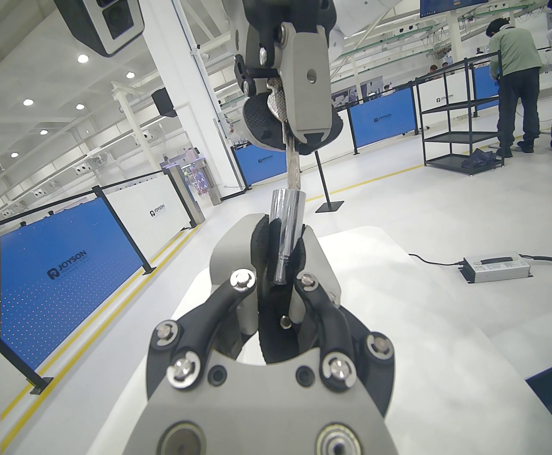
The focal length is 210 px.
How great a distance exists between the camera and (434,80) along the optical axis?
3902 millimetres

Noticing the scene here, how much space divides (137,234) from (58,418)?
1.996 metres

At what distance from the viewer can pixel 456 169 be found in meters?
2.158

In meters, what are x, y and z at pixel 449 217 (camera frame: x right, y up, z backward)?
(1.442, 0.106, -1.540)

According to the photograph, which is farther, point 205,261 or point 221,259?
point 205,261

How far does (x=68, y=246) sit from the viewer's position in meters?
1.831

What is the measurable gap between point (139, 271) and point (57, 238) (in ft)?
3.610

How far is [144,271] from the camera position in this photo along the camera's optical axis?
2.758 metres

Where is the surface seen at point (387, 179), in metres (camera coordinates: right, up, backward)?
(1.636, 0.685, -2.699)

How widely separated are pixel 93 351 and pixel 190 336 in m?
2.199

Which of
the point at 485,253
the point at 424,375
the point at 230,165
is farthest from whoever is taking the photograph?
the point at 230,165

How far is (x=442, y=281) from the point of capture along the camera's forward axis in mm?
1066

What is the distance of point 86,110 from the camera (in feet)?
15.650

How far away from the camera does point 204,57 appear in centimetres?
473.7

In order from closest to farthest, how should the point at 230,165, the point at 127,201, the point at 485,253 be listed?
the point at 485,253 → the point at 127,201 → the point at 230,165

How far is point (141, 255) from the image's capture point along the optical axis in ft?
8.623

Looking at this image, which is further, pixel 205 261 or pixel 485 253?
pixel 205 261

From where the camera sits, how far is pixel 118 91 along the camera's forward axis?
15.364 ft

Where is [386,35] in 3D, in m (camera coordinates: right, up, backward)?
(3.356, 5.379, -5.198)

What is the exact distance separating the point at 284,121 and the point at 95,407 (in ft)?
5.677

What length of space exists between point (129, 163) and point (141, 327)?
5.172 m

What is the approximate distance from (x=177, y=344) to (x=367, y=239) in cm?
56.4
